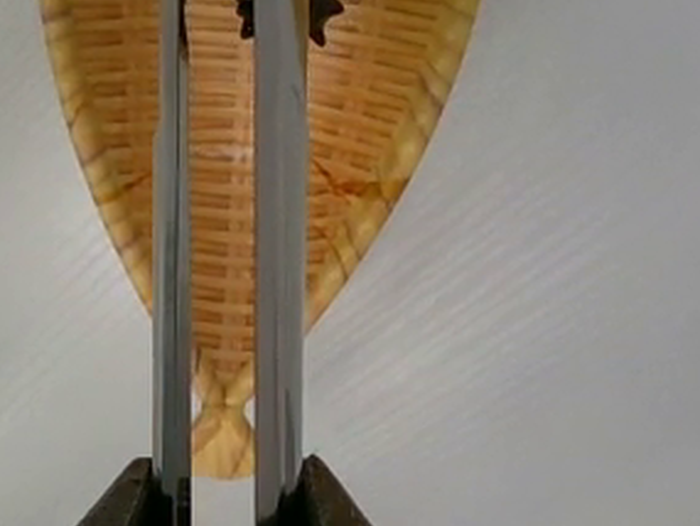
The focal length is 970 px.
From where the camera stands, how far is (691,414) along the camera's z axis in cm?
32.6

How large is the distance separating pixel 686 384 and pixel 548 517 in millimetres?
67

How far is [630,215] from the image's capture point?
0.295m

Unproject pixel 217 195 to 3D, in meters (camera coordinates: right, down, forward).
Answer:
(-0.037, -0.019, 0.269)

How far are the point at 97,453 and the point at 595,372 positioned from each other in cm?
17.0

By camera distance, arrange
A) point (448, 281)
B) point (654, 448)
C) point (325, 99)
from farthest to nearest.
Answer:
point (654, 448), point (448, 281), point (325, 99)

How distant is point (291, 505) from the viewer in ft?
0.429

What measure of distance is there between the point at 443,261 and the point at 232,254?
6.8 centimetres

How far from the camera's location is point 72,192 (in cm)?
28.4

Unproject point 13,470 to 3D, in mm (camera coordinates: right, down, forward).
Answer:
(-120, 74, 329)

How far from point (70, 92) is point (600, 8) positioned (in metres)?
0.141

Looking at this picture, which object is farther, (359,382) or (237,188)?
(359,382)

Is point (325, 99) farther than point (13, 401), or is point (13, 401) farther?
point (13, 401)

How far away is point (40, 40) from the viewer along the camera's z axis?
0.265 metres

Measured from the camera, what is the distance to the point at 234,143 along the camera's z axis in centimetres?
26.8

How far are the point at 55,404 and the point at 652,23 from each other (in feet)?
0.709

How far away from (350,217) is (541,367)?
0.322 feet

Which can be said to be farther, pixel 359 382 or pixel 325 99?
pixel 359 382

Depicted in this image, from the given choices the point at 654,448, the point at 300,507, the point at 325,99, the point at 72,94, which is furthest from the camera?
the point at 654,448

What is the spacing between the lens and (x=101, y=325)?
30.5 centimetres

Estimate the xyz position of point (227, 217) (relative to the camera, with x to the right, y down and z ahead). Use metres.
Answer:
(-0.035, -0.012, 0.270)

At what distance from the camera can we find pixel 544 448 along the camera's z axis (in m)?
0.331

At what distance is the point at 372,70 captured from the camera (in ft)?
0.838
